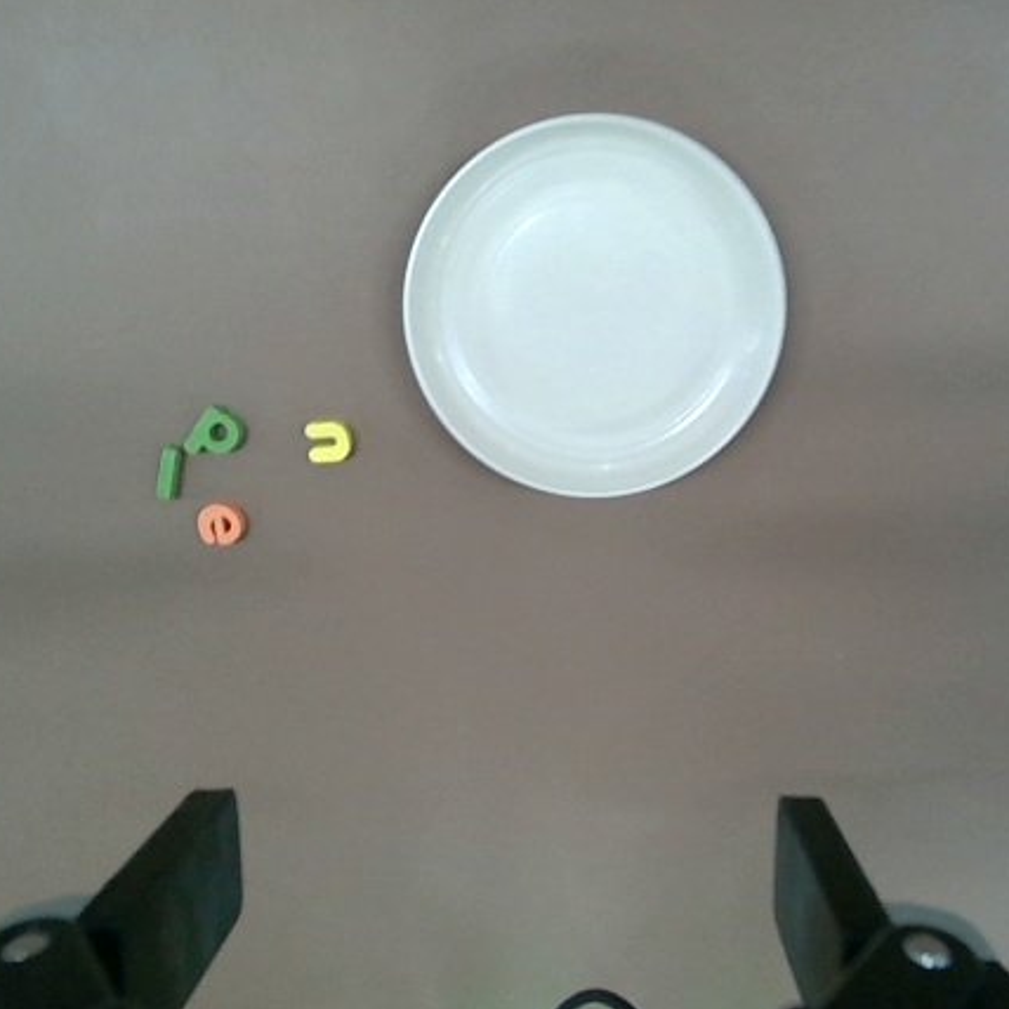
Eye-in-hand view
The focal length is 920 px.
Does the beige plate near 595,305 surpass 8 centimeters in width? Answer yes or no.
yes

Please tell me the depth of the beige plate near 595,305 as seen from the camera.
0.495 meters

